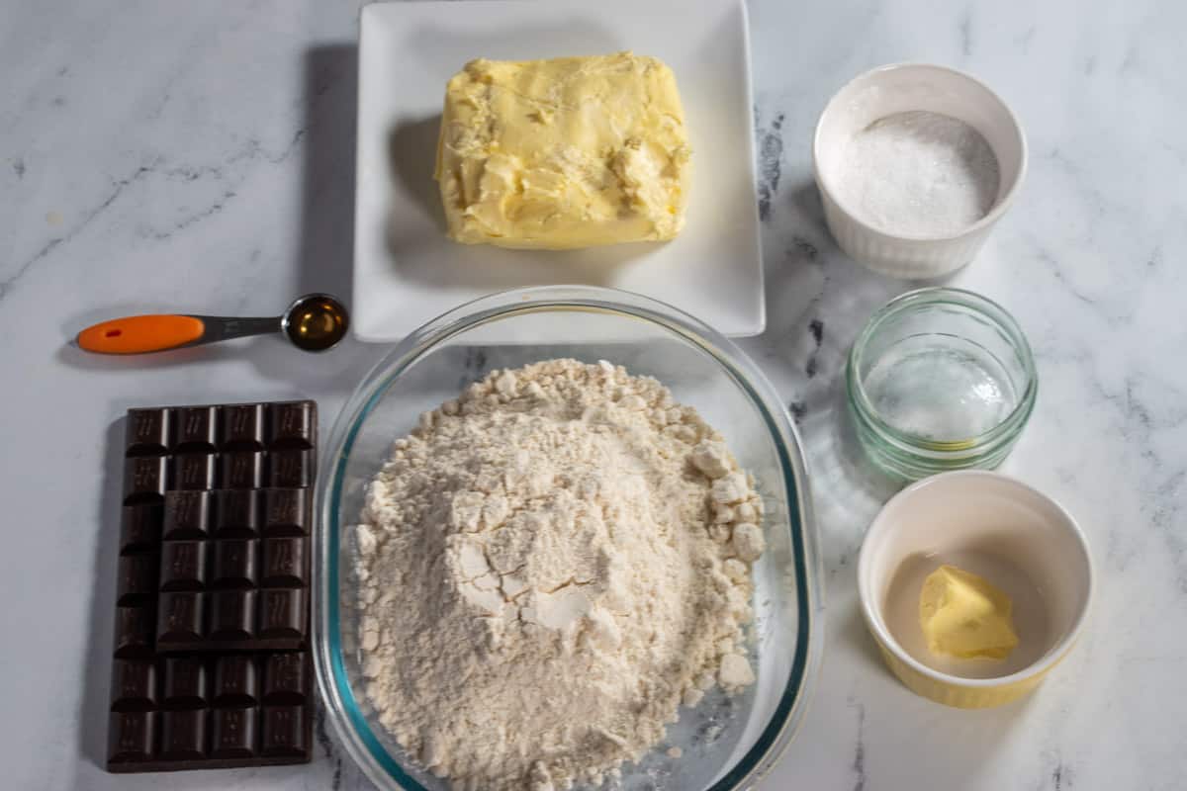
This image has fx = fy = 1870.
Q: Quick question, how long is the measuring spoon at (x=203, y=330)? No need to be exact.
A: roughly 0.12 m
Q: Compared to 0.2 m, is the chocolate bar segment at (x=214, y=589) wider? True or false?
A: false
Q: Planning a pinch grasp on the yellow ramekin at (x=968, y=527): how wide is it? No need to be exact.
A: roughly 0.09 m
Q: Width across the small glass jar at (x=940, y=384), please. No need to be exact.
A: roughly 0.08 m
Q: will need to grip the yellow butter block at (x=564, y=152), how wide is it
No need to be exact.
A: roughly 0.11 m
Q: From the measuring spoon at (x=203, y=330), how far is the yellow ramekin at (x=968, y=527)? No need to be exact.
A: roughly 0.34 m
